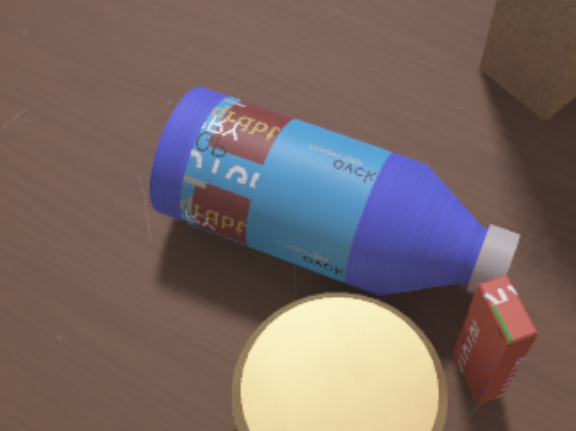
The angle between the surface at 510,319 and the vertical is 89°.
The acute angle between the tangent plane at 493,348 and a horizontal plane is 90°.
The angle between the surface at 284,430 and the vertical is 90°.
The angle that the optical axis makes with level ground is 61°.
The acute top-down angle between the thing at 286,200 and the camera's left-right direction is 23°.
